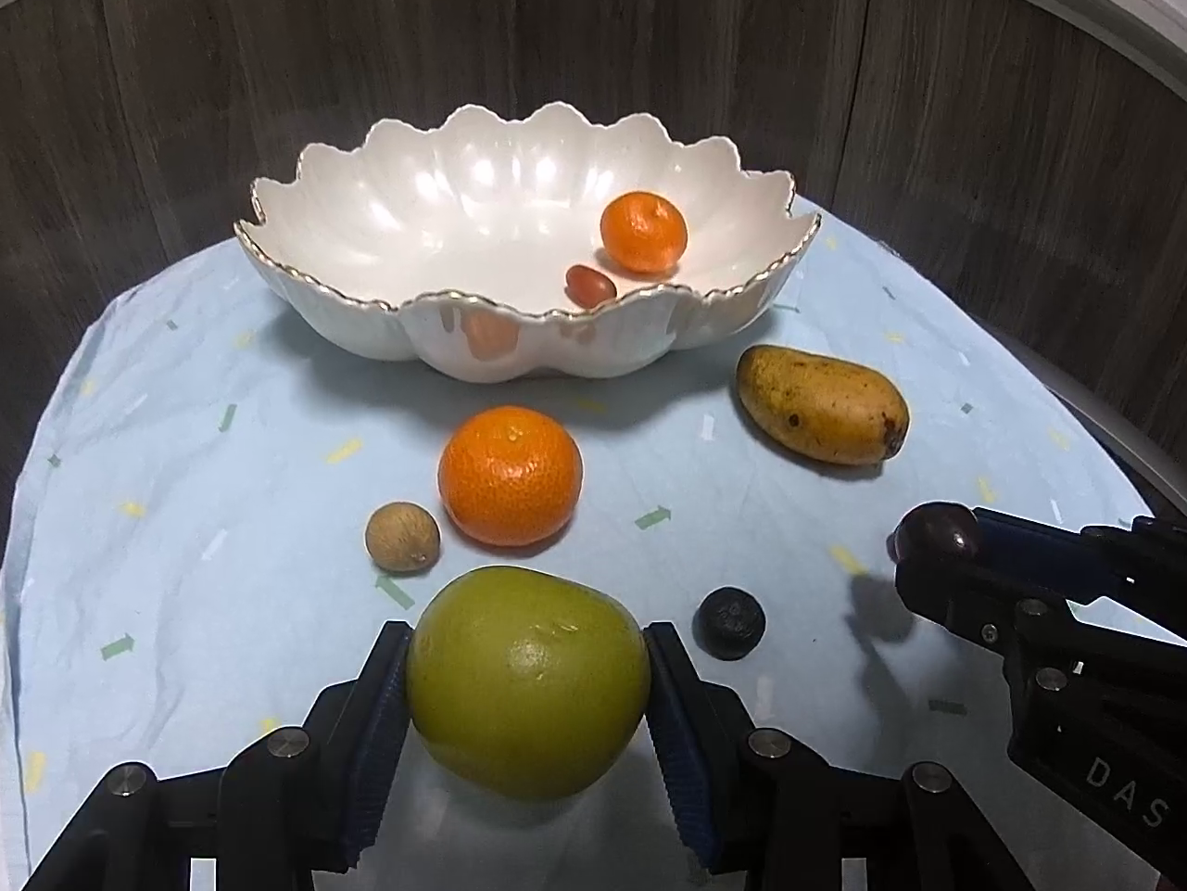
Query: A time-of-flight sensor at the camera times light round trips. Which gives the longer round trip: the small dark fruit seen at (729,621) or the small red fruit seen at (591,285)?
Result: the small red fruit
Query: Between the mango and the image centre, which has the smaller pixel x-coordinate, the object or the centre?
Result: the centre
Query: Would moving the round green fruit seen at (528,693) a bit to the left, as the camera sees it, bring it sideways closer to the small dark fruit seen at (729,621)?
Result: no
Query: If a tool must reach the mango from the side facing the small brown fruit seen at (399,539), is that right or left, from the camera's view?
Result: left
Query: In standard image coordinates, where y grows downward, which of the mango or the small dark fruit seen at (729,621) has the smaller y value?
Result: the mango
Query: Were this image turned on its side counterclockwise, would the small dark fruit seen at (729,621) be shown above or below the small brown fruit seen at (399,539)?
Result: above
